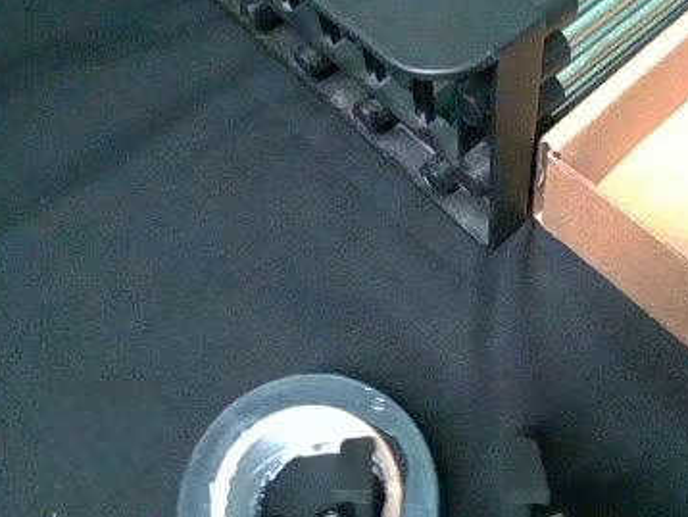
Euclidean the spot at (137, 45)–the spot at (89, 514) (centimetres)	16.3
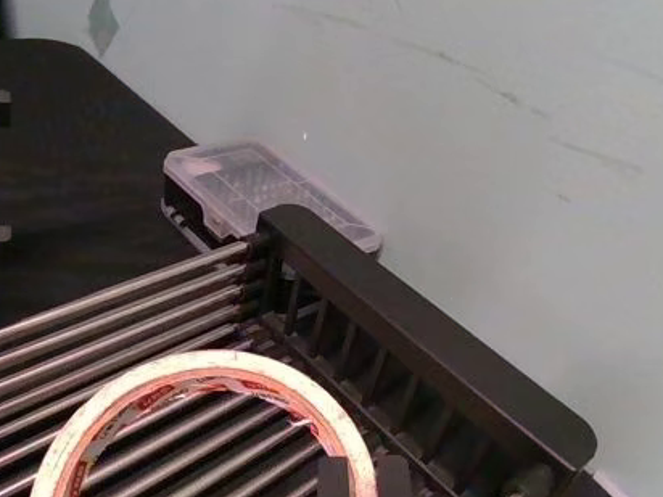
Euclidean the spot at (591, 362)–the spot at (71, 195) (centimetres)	39.4
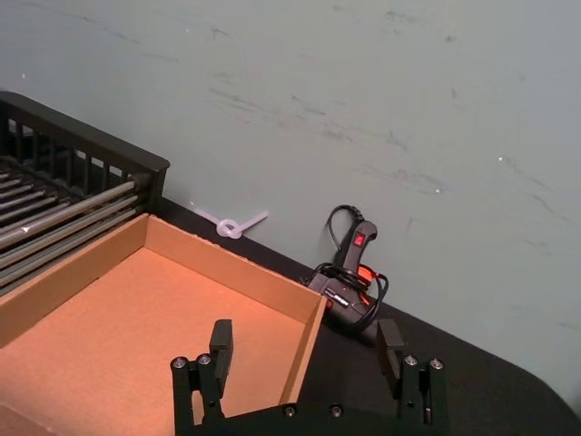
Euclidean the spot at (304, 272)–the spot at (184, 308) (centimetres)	15.5
